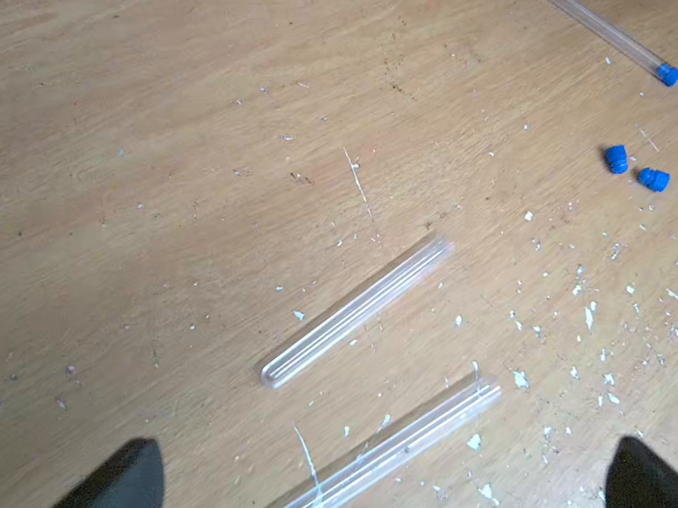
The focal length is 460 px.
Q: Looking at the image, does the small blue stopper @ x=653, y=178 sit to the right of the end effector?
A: yes
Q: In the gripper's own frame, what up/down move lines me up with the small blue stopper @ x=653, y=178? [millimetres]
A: The gripper's vertical error to the small blue stopper @ x=653, y=178, expressed in its own frame, is 74 millimetres down.
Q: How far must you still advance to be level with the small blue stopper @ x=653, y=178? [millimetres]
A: The approach depth from the fingertips to the small blue stopper @ x=653, y=178 is about 299 millimetres.
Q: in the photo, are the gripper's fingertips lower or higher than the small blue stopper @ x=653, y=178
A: The gripper's fingertips are lower in the photo.
